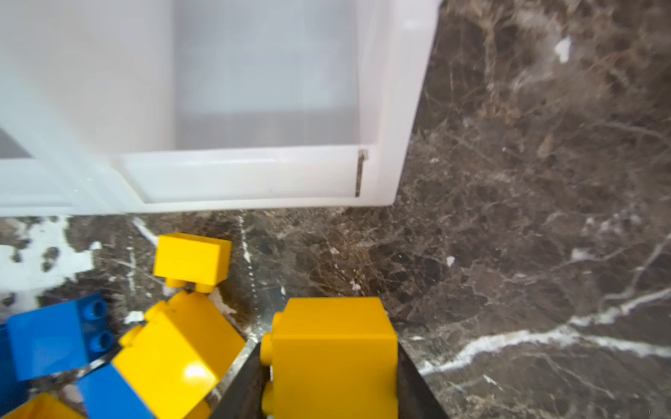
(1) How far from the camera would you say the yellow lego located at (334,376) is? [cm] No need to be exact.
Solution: 8
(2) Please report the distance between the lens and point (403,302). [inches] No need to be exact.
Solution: 5
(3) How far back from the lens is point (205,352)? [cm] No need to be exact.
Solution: 11
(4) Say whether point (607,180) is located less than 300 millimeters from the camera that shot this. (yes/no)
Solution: yes
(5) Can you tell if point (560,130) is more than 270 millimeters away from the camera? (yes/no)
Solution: no
